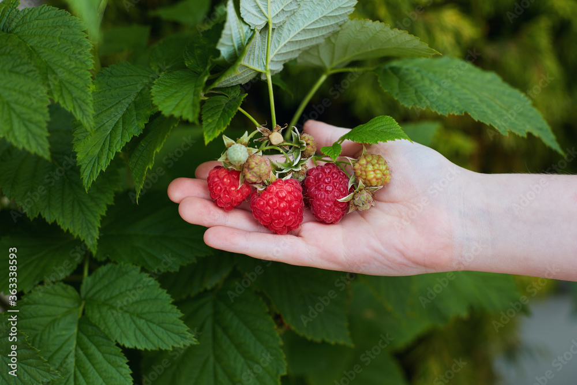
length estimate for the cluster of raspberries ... 3.1 in
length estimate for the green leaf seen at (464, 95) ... 3.8 in
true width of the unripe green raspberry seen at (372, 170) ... 0.7 in
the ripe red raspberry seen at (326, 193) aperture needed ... 0.8 in
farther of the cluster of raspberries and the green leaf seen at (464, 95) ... the green leaf
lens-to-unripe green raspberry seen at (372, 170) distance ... 8.3 in
